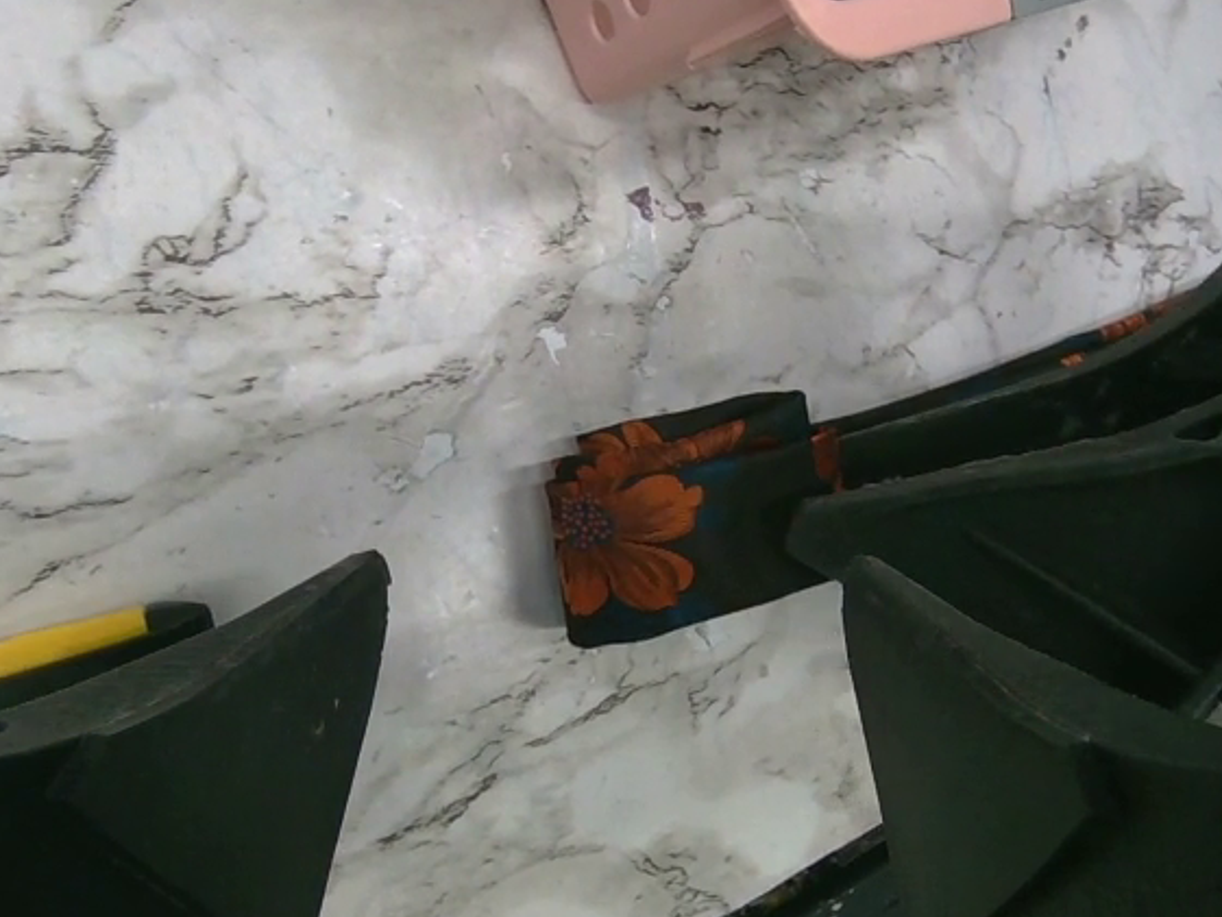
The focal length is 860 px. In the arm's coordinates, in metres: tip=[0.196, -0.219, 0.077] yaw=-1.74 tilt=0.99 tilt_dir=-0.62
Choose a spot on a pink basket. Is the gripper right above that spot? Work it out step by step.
Pink basket: at (648, 9)
Where the gripper would land: (470, 542)
Offset right in the image ≈ 0.020 m
Offset up in the image ≈ 0.113 m
Image right, in the arm's axes = (cos(yaw), sin(yaw)) = (cos(-1.74), sin(-1.74)) = (-0.168, -0.986)
Image up, in the arm's axes = (-sin(yaw), cos(yaw)) = (0.986, -0.168)
Move = offset right * image right + offset up * image up = 0.020 * (-0.168, -0.986) + 0.113 * (0.986, -0.168) = (0.108, -0.039) m
New position = tip + move = (0.196, -0.219) + (0.108, -0.039) = (0.304, -0.258) m
Length of the move = sqrt(0.108^2 + (-0.039)^2) = 0.115 m
Lined up (within 0.02 m)? 0.115 >= 0.02, so no
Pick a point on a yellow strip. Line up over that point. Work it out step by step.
Yellow strip: at (42, 647)
Where the gripper would land: (470, 542)
Offset right in the image ≈ -0.084 m
Offset up in the image ≈ -0.013 m
Image right, in the arm's axes = (cos(yaw), sin(yaw)) = (cos(-1.74), sin(-1.74)) = (-0.168, -0.986)
Image up, in the arm's axes = (-sin(yaw), cos(yaw)) = (0.986, -0.168)
Move = offset right * image right + offset up * image up = -0.084 * (-0.168, -0.986) + (-0.013) * (0.986, -0.168) = (0.001, 0.085) m
New position = tip + move = (0.196, -0.219) + (0.001, 0.085) = (0.197, -0.134) m
Length of the move = sqrt(0.001^2 + 0.085^2) = 0.085 m
Lined up before the move (within 0.02 m)? 0.085 >= 0.02, so no
